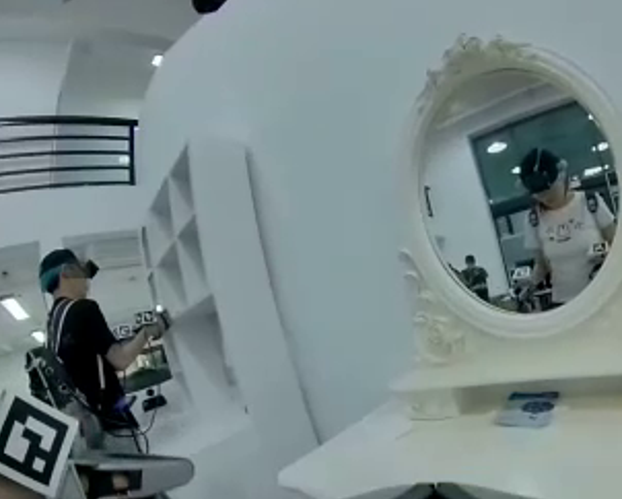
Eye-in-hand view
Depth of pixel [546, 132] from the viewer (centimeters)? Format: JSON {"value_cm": 53.7}
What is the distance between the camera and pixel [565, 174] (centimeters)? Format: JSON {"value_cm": 50.6}
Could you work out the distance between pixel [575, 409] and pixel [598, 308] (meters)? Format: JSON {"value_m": 0.211}
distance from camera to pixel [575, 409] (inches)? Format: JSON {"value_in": 14.9}
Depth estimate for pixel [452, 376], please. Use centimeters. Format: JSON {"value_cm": 59.2}
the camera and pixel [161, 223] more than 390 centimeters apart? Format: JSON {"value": false}
